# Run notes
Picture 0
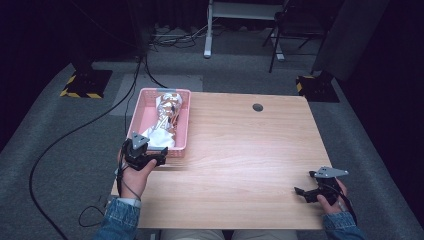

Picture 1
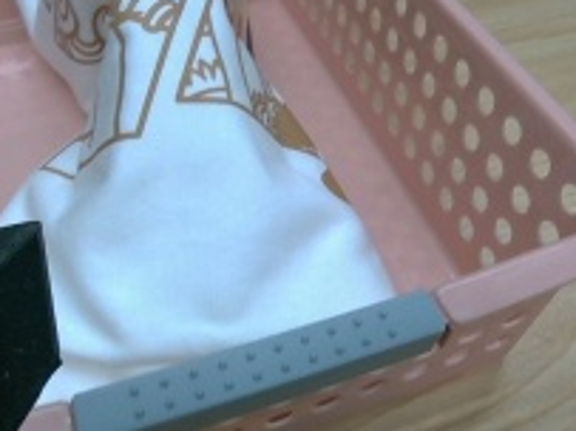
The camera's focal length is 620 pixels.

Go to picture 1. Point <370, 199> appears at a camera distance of 26.2 cm.
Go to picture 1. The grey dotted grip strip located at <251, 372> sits 12.2 cm from the camera.
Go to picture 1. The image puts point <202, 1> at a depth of 20.3 cm.
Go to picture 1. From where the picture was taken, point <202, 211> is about 17.9 cm away.
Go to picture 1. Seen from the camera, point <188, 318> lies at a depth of 17.2 cm.
